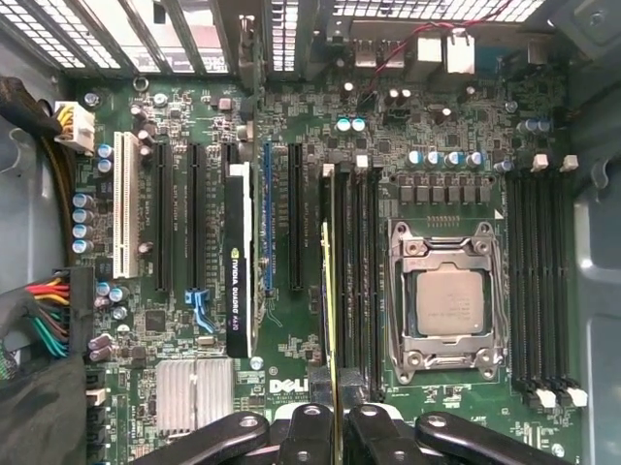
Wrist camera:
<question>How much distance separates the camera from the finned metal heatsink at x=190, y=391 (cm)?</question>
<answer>Close to 22.5 cm.</answer>
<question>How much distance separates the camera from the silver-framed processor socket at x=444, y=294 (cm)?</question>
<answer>Close to 24.1 cm.</answer>
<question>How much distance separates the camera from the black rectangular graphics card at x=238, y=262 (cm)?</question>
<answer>Close to 17.1 cm.</answer>
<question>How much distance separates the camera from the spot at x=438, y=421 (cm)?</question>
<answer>Close to 10.2 cm.</answer>
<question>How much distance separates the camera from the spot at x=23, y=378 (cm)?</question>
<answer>Close to 16.3 cm.</answer>
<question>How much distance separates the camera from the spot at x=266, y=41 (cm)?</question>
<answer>Close to 19.6 cm.</answer>
